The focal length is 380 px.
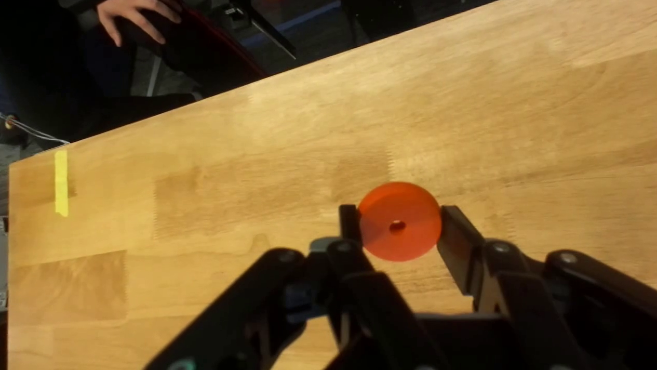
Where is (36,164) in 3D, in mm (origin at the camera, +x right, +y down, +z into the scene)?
(-404, -28, 528)

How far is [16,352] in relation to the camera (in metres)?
0.505

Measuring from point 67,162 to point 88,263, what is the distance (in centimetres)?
13.9

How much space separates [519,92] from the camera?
0.944 ft

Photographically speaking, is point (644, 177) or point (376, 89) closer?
point (644, 177)

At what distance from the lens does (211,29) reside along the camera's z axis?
2.775ft

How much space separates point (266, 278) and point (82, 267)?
464 mm

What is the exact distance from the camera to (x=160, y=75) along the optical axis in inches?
57.48

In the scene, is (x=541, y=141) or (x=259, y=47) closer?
(x=541, y=141)

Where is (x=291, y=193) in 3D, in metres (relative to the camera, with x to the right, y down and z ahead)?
(-0.035, 0.008, 0.360)

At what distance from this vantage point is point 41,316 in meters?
0.491

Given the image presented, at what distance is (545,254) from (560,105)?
0.108m

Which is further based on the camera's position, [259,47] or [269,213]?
[259,47]

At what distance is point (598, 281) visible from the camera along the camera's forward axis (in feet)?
0.349

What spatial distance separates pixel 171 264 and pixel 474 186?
1.038ft

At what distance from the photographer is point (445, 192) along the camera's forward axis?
0.303 metres

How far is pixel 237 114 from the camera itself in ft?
1.297
